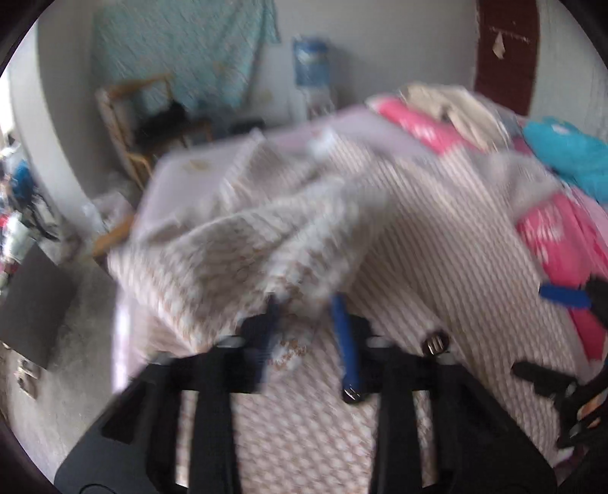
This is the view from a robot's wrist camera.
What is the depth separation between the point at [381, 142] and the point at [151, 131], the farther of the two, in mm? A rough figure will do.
Around 379 mm
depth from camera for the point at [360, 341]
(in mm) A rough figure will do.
Around 88 mm
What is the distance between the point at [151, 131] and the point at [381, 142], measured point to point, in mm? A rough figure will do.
Around 998 mm
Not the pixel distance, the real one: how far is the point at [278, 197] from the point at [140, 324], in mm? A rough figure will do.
Around 239 mm
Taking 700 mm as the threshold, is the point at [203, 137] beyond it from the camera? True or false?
True
